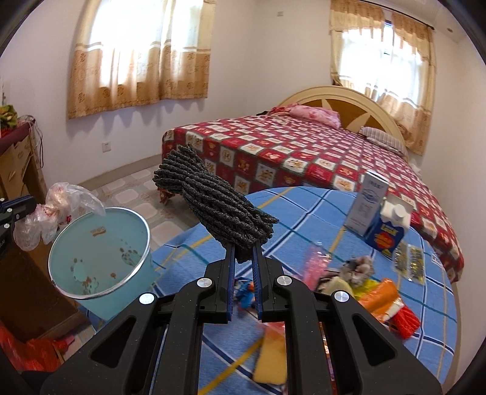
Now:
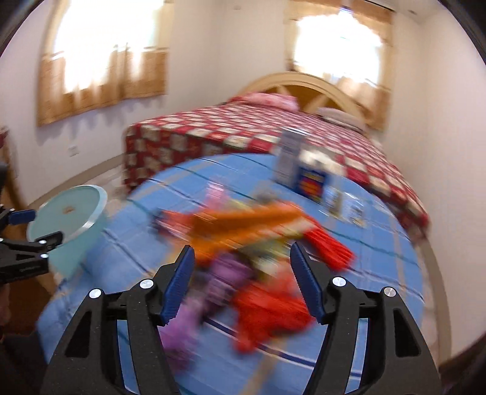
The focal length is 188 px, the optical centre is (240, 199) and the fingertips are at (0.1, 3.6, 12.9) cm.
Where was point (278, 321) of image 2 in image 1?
out of view
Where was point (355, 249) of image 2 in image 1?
[418, 312]
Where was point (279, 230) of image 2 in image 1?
[381, 318]
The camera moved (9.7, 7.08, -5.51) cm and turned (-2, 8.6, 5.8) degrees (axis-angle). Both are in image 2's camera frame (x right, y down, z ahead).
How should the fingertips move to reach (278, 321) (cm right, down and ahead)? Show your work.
Match in image 1: out of view, so can't triangulate
Depth by eye ≈ 14.3 cm
Right of the camera ≈ 3.5 cm
Down from the camera ≈ 11.2 cm
From the fingertips = (right, down, depth) - fingertips = (3.5, 11.2, 14.3) - (0.1, 3.6, 12.9) = (3.4, 7.6, 1.4) cm
Between the fingers? no
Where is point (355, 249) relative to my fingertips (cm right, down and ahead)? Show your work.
Match in image 1: (418, 312)
Lens distortion: too large to triangulate
Depth by eye ≈ 27.0 cm
Right of the camera ≈ 19.8 cm
Down from the camera ≈ 8.6 cm
From the fingertips = (right, down, depth) - fingertips = (19.8, 8.6, 27.0) - (0.1, 3.6, 12.9) = (19.7, 5.0, 14.1) cm
Between the fingers? no
